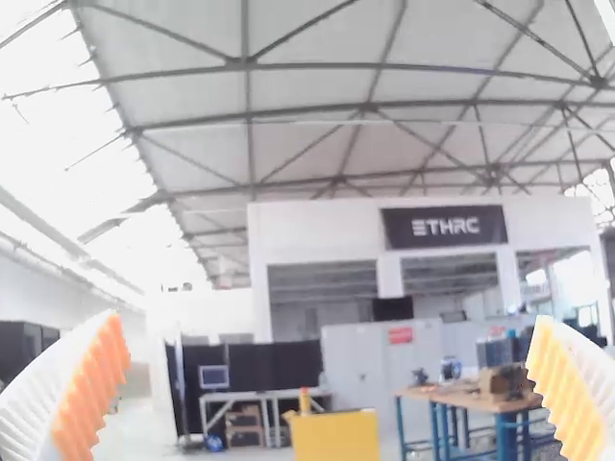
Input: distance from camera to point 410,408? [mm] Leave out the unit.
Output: 6178
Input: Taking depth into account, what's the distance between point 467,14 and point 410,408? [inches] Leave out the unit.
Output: 180.5
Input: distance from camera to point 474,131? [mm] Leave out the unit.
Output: 5747
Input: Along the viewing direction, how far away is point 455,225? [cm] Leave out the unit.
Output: 688.9
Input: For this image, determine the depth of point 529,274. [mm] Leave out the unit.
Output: 6764
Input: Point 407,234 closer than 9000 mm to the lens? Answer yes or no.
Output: Yes.
